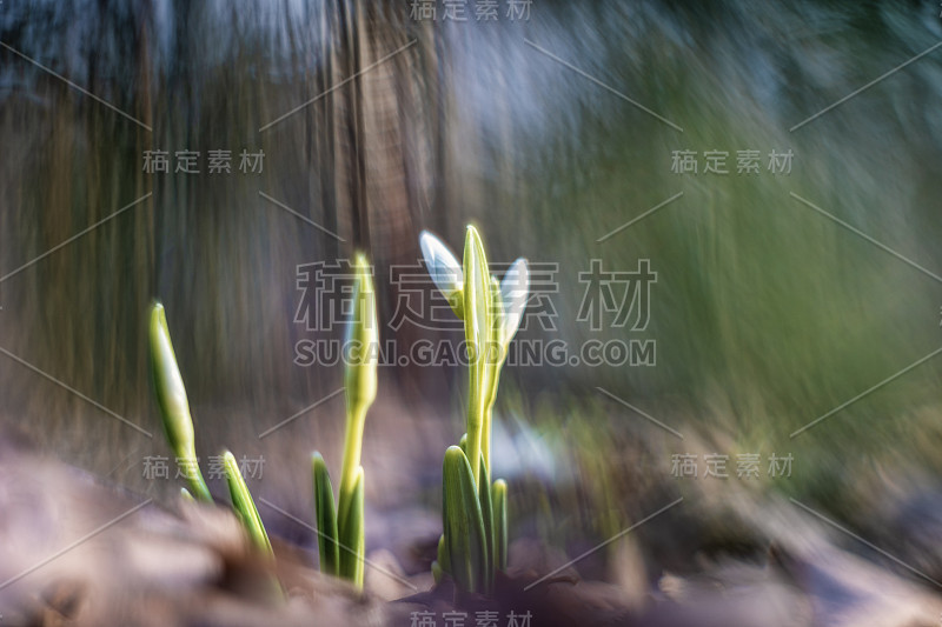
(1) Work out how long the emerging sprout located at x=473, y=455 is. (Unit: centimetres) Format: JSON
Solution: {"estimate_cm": 9.6}
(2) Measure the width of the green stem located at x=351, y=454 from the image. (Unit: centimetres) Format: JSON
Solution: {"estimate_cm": 0.4}
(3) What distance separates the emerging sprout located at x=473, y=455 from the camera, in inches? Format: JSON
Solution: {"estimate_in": 9.9}
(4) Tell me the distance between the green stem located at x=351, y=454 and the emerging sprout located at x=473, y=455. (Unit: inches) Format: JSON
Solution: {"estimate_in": 1.3}
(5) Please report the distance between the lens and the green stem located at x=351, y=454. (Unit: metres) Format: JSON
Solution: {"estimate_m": 0.250}
